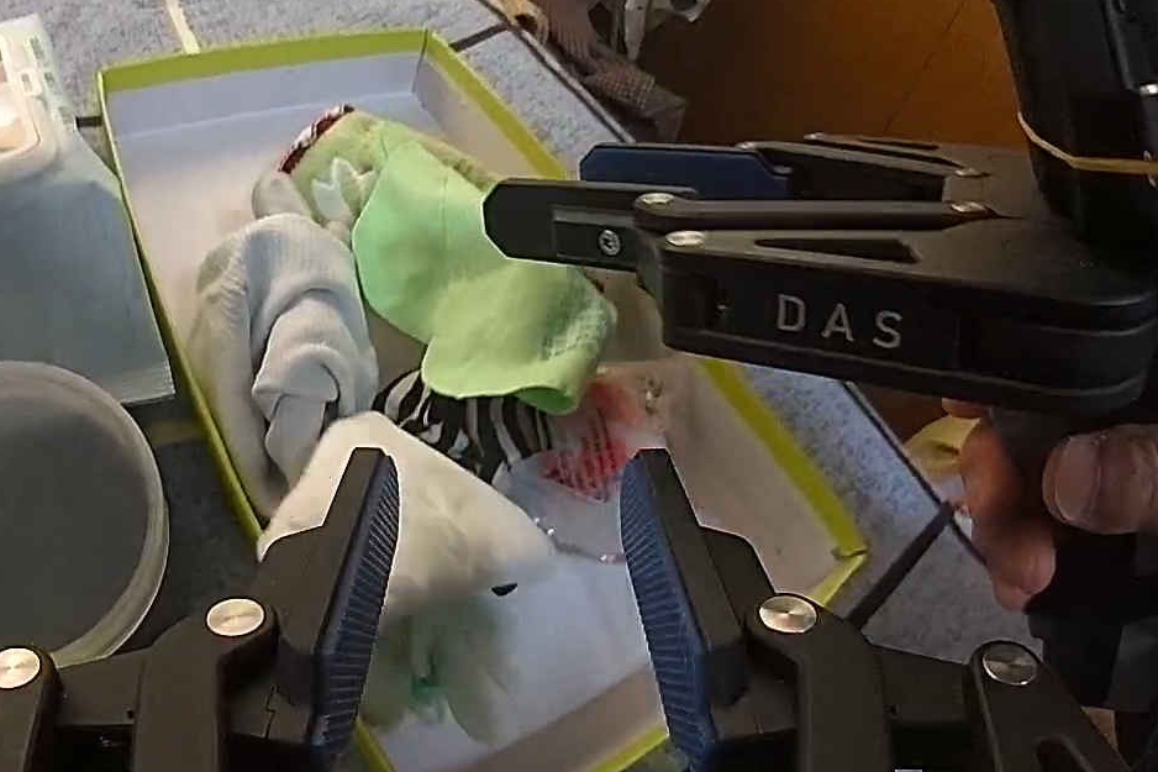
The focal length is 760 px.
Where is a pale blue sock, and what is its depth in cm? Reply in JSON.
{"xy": [299, 327], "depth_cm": 18.2}
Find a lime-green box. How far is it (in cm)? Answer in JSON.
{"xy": [151, 192], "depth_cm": 26.4}
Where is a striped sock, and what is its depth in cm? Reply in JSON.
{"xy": [459, 426], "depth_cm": 19.4}
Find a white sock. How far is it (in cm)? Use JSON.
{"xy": [435, 537], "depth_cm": 15.2}
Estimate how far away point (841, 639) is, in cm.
7.1
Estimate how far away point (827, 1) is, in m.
0.88
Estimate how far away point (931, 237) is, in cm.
10.6
